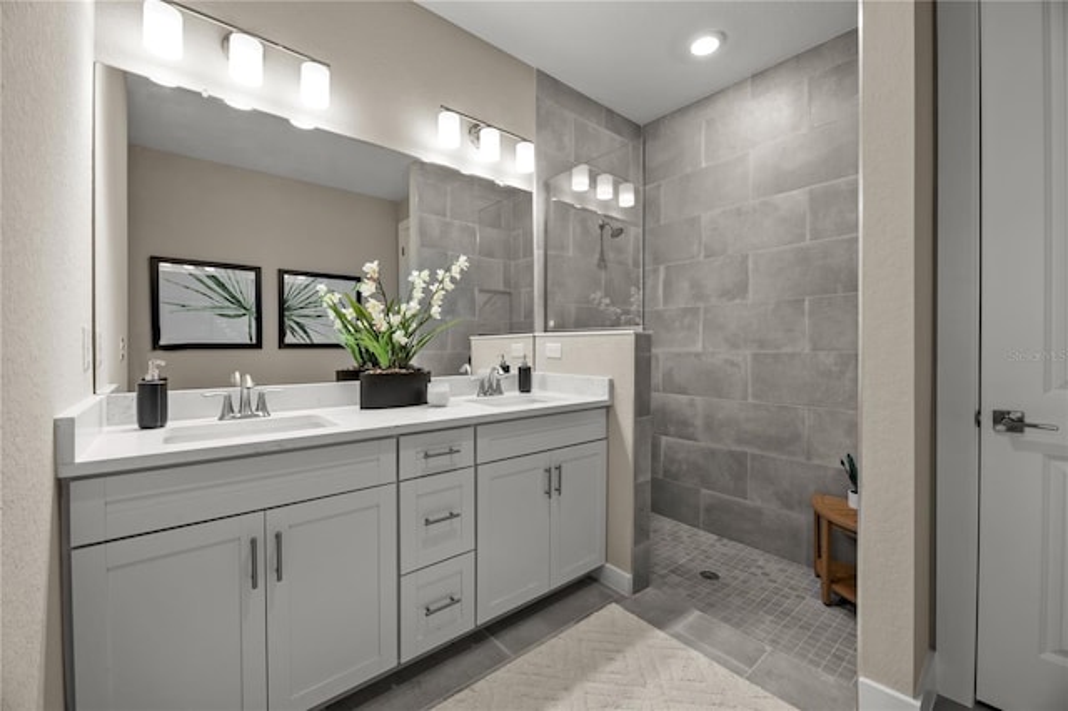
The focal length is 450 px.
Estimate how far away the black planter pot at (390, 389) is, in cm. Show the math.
Edge pixels: (359, 390), (428, 387)
Real size: about 29.3 cm
Size in the image = sqrt((428 - 359)^2 + (390 - 387)^2) = 69 px
Distance = focal length * real size / size in the image = 450 * 29.3 / 69 = 191.1 cm
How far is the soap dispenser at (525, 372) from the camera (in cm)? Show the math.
Edge pixels: (524, 355), (524, 393)
Real size: about 20.2 cm
Size in the image = 393 - 355 = 38 px
Distance = focal length * real size / size in the image = 450 * 20.2 / 38 = 239.2 cm
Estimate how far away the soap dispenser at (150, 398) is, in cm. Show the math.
Edge pixels: (152, 359), (152, 429)
Real size: about 21.7 cm
Size in the image = 429 - 359 = 70 px
Distance = focal length * real size / size in the image = 450 * 21.7 / 70 = 139.5 cm
